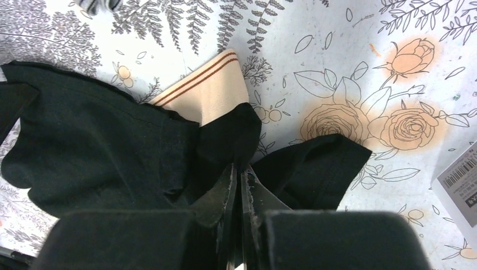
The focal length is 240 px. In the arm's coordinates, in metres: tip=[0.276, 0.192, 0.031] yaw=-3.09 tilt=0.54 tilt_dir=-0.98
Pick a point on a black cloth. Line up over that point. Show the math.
Black cloth: pixel (309, 171)
Going straight down, the gripper lands at: (251, 148)
Error right in the picture ≈ 0.042 m
Error up in the picture ≈ -0.007 m
Picture right, in the arm's axes = (cos(yaw), sin(yaw)) = (cos(-3.09), sin(-3.09)) = (-0.999, -0.052)
Picture up, in the arm's axes = (-sin(yaw), cos(yaw)) = (0.052, -0.999)
Move = error right × picture right + error up × picture up = 0.042 × (-0.999, -0.052) + (-0.007) × (0.052, -0.999) = (-0.042, 0.005) m
New position = tip + move = (0.276, 0.192) + (-0.042, 0.005) = (0.234, 0.197) m
Length of the move = √((-0.042)² + 0.005²) = 0.042 m
Already lined up (within 0.02 m)? 0.042 ≥ 0.02, so no
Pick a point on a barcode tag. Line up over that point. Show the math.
Barcode tag: pixel (458, 178)
Going straight down, the gripper lands at: (251, 148)
Error right in the picture ≈ 0.116 m
Error up in the picture ≈ 0.005 m, after correcting for the viewing angle (in raw pixels, the point is below the landing spot)
Picture right, in the arm's axes = (cos(yaw), sin(yaw)) = (cos(-3.09), sin(-3.09)) = (-0.999, -0.052)
Picture up, in the arm's axes = (-sin(yaw), cos(yaw)) = (0.052, -0.999)
Move = error right × picture right + error up × picture up = 0.116 × (-0.999, -0.052) + 0.005 × (0.052, -0.999) = (-0.116, -0.011) m
New position = tip + move = (0.276, 0.192) + (-0.116, -0.011) = (0.160, 0.181) m
Length of the move = √((-0.116)² + (-0.011)²) = 0.117 m
Already lined up (within 0.02 m)? 0.117 ≥ 0.02, so no
